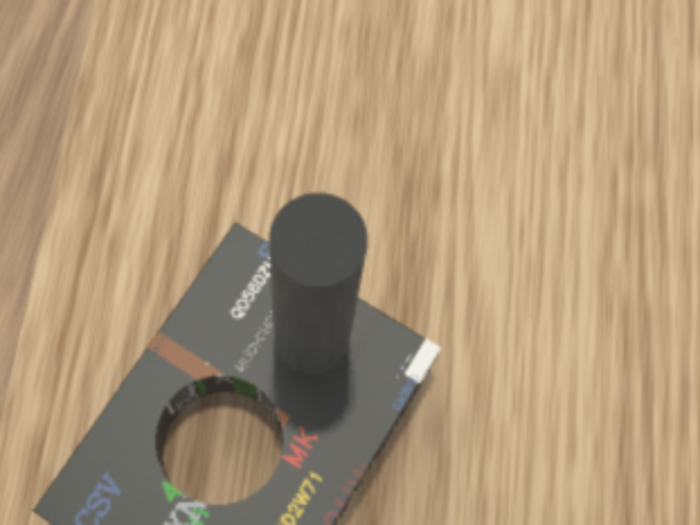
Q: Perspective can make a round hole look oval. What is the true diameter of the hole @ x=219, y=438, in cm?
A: Around 2.9 cm
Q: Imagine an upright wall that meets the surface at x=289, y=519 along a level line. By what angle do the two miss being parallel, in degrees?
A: Around 90 degrees
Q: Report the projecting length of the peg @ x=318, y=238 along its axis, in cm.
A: Around 7.0 cm
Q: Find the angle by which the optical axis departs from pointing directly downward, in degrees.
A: Around 18 degrees
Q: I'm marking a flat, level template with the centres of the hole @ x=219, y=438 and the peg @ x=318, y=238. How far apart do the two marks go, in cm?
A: Around 3.2 cm
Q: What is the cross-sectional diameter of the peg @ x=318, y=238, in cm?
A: Around 1.8 cm
